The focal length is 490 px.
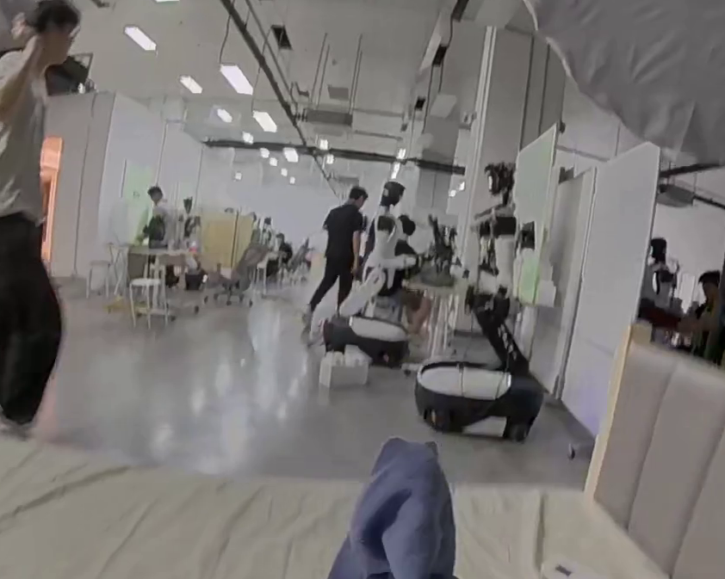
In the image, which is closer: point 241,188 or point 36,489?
point 36,489

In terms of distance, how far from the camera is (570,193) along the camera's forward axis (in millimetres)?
3677

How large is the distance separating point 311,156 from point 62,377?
5.156 meters

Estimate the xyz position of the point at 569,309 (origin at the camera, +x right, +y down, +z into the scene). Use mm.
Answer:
(1474, 111, 3285)

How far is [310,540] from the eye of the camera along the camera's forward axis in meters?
0.678

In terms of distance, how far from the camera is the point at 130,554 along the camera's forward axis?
0.576 meters

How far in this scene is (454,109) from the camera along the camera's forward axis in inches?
281.53

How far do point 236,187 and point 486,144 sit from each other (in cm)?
373.9

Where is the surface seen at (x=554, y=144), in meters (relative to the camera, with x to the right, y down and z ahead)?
(1.445, -1.168, 3.508)

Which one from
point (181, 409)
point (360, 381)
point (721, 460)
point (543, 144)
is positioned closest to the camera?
point (721, 460)

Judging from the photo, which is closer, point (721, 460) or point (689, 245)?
point (721, 460)

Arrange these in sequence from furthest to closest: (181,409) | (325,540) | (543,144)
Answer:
(543,144) > (181,409) > (325,540)

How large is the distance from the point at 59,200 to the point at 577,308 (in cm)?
683.1

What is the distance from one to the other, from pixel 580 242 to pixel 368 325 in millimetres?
1770

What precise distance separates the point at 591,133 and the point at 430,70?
2532 millimetres

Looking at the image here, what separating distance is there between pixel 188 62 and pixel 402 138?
11.869 ft

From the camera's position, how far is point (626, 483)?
77.0 cm

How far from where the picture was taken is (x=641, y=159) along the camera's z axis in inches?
93.21

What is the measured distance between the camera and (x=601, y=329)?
2.672 metres

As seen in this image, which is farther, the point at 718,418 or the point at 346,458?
the point at 346,458

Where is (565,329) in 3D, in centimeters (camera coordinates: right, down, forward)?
(145.8, 26.4, 331.2)

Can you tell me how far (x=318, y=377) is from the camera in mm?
3523

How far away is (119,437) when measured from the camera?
214.5cm
